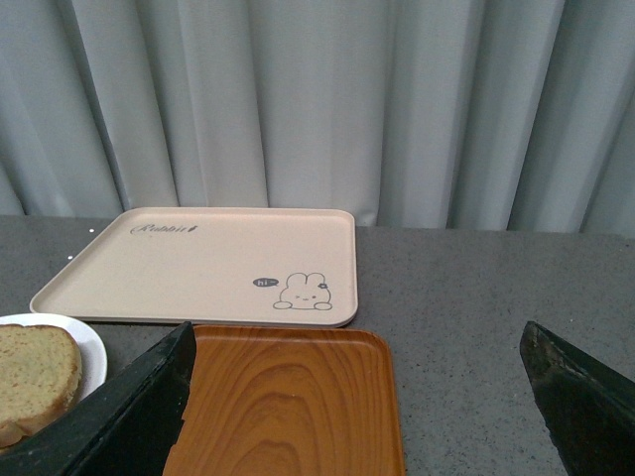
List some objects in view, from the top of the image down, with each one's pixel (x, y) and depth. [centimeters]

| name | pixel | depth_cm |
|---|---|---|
| gray curtain | [492, 114] | 56.0 |
| beige rabbit tray | [196, 265] | 54.2 |
| white plate | [92, 350] | 36.9 |
| bread slice | [41, 366] | 32.7 |
| brown wooden tray | [263, 401] | 35.4 |

